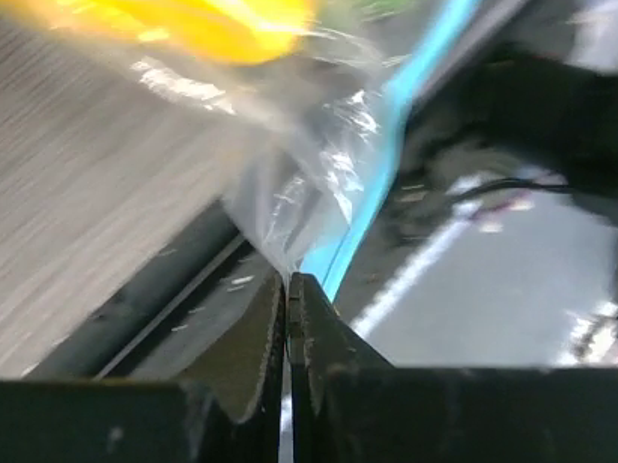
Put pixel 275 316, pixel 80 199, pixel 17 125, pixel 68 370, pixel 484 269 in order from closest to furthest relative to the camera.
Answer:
pixel 275 316 < pixel 17 125 < pixel 80 199 < pixel 68 370 < pixel 484 269

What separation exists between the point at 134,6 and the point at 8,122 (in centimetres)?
5.5

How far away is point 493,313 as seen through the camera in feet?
1.697

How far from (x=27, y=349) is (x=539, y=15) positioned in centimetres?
33.2

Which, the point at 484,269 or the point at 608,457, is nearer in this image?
the point at 608,457

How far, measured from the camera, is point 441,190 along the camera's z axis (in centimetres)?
36.3

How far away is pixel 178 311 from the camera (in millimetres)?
279

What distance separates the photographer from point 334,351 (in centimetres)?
9.2

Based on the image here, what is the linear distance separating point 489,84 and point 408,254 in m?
0.115

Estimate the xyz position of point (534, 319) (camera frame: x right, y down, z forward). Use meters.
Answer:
(0.226, 0.088, 0.596)

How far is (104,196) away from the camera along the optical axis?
22.1cm

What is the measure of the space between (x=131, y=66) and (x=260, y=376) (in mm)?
158

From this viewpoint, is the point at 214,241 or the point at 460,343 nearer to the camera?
the point at 214,241

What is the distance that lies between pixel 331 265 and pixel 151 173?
9.0cm

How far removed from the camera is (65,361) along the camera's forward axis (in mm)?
253

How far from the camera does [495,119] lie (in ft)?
1.075

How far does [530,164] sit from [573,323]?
431mm

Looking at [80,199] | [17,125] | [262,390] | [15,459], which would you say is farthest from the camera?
[80,199]

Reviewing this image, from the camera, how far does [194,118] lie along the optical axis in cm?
23.3

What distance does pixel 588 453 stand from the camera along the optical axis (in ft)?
0.104

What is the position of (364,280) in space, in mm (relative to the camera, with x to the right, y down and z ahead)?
(33, 29, 356)

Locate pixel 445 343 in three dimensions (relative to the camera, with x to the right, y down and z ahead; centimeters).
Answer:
(10.9, 8.9, 47.5)

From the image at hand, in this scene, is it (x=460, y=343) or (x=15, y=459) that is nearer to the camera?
(x=15, y=459)
